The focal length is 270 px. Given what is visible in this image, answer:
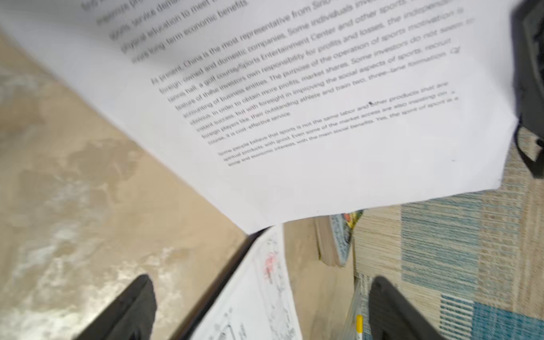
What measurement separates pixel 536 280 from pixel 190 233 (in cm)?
70.1

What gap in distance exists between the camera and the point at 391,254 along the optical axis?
0.686 metres

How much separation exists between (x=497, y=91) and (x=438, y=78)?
0.039 metres

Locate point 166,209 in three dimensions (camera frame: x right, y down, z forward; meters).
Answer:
(-0.066, 0.022, 0.170)

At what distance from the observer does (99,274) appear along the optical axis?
0.140 metres

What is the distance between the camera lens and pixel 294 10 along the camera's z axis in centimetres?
12.0

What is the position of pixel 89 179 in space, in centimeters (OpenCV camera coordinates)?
(-8.8, 0.4, 13.0)

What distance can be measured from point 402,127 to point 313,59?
8.0cm

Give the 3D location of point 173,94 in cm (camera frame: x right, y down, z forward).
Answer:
(-5.4, -4.0, 14.5)

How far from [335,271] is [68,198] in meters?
0.449

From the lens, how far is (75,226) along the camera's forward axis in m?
0.128

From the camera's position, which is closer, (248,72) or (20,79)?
(20,79)

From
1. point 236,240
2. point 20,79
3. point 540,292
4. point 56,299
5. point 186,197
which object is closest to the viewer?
point 20,79

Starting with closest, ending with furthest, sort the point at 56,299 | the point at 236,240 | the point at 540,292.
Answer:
the point at 56,299
the point at 236,240
the point at 540,292

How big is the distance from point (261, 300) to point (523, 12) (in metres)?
0.276

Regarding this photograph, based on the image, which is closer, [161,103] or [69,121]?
[69,121]

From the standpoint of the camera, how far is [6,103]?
101mm

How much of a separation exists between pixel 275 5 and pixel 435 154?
151 millimetres

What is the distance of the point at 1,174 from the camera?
103 millimetres

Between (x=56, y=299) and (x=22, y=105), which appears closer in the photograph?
(x=22, y=105)

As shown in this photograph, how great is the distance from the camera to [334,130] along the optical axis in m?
0.175

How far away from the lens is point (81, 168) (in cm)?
12.6

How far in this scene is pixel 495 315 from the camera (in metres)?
0.620
